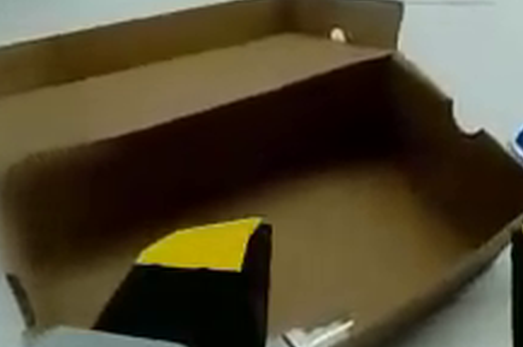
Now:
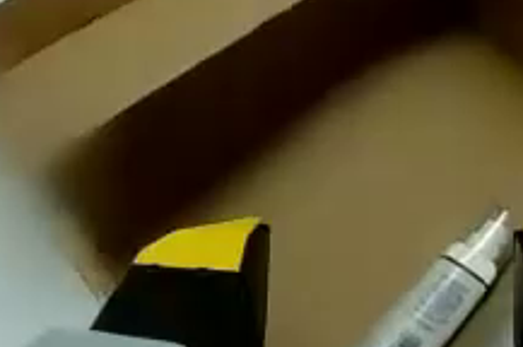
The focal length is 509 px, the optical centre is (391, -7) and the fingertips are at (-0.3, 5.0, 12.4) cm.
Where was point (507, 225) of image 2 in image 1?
[349, 331]
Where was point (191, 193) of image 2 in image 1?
[114, 237]
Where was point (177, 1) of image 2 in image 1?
[150, 77]
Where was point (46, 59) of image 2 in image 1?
[36, 97]
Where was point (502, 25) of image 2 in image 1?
[413, 160]
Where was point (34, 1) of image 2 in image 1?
[44, 49]
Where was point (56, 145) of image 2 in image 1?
[16, 164]
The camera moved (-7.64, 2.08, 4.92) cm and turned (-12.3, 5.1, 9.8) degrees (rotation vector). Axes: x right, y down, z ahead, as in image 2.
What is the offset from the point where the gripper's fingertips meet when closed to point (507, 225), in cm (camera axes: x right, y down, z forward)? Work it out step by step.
In image 1: (349, 331)
Lens distortion: significant, but it mostly cancels in the depth
Without the rotation = (349, 331) rotated by (12.3, -5.1, -9.8) degrees = (354, 199)
Shift in x = 354 - 507 = -153 px
Pixels from centre = 354 - 391 = -37 px
Depth = (focal length × move right - pixels from centre × move ahead) / shift = (509 × (-7.64) - (-37) × 4.92) / (-153) = (-3888.76 - (-182.04)) / (-153) = -3706.72 / (-153) = 24.2 cm
Right of the camera ≈ 6.1 cm
Down from the camera ≈ 12.1 cm
From the fingertips = (right, down, depth) - fingertips = (6.1, 12.1, 24.2) - (-0.3, 5.0, 12.4) = (6.4, 7.1, 11.8) cm
Is that point where the fingertips would close? no
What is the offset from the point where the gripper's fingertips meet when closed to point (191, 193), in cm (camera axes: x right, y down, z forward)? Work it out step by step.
In image 1: (114, 237)
Lens distortion: too large to triangulate
Depth by eye ≈ 23.3 cm
Right of the camera ≈ -10.3 cm
Down from the camera ≈ 10.3 cm
From the fingertips = (right, down, depth) - fingertips = (-10.3, 10.3, 23.3) - (-0.3, 5.0, 12.4) = (-10.0, 5.3, 10.9) cm
Is that point where the fingertips would close? no
